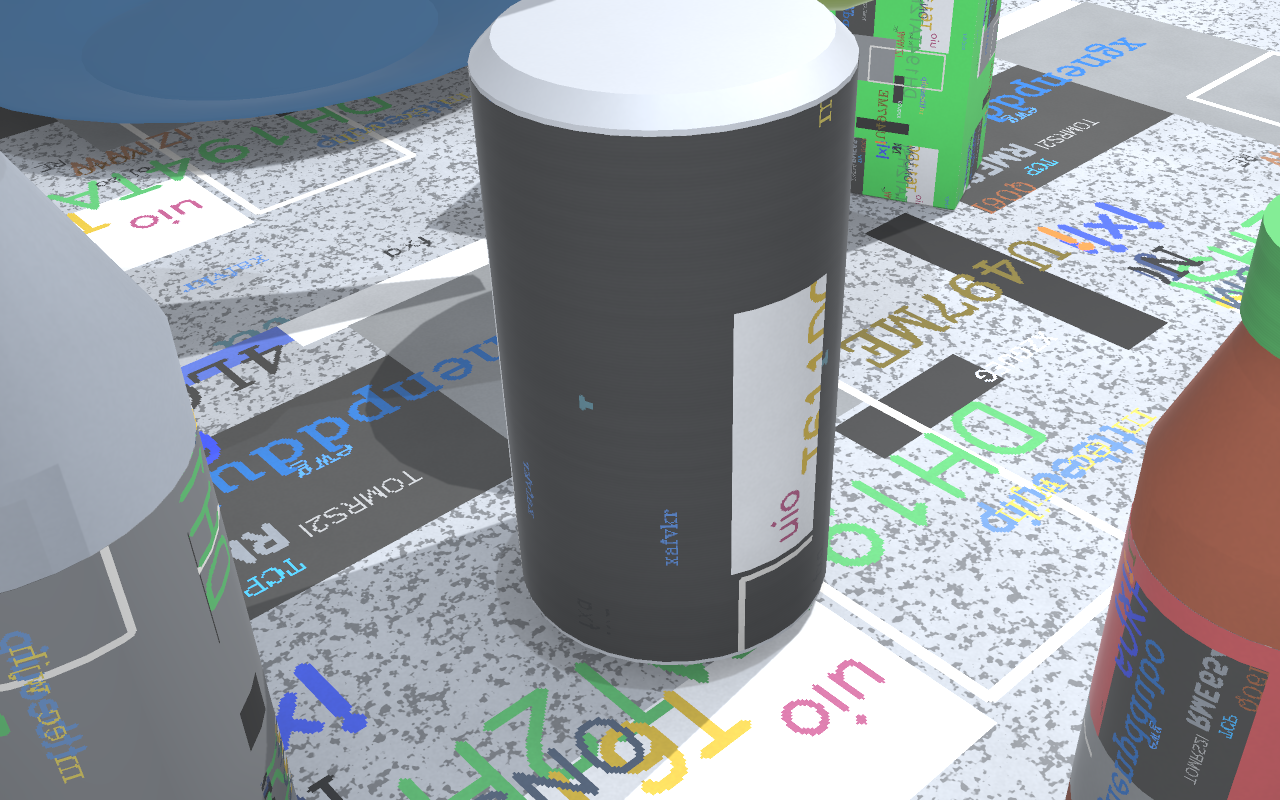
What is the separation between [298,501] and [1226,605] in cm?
21.4

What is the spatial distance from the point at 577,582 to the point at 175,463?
101 mm

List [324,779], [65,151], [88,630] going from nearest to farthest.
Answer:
[88,630] → [324,779] → [65,151]

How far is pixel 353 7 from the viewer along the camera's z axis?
591mm

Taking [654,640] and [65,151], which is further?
[65,151]

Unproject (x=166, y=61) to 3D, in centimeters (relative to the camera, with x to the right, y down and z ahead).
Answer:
(-18.8, -13.5, 54.6)

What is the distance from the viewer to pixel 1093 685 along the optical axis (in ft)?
0.714

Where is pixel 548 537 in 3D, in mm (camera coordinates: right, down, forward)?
(-18, 27, 267)

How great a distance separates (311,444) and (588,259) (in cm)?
14.5

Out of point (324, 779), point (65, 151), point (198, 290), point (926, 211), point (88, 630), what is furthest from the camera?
point (65, 151)

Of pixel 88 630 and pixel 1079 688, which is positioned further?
pixel 1079 688

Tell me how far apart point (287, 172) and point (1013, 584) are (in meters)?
0.291

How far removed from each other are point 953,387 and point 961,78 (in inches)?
4.23

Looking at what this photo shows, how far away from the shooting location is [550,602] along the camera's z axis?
0.913 feet

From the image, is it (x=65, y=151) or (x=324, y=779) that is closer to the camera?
(x=324, y=779)

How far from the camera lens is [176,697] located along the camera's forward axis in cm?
19.3

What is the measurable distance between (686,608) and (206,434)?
148mm

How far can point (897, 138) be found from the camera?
426mm

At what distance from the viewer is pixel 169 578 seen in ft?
0.608

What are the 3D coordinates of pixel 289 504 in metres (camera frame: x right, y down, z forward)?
(-0.082, 0.025, 0.323)

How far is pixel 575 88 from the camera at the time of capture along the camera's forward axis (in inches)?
8.27

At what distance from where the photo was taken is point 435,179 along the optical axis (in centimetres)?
46.2

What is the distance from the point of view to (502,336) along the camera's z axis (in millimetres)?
252
